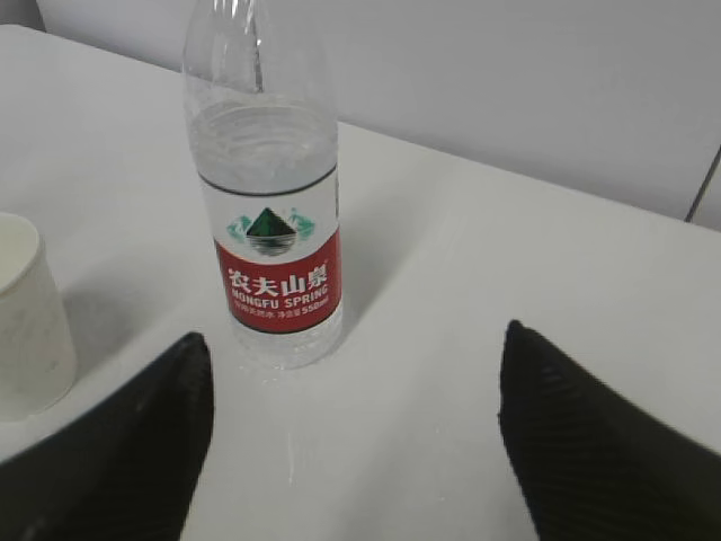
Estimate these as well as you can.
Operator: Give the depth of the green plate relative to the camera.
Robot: I can't find the green plate in this picture.
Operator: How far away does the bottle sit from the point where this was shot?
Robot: About 9.8 in
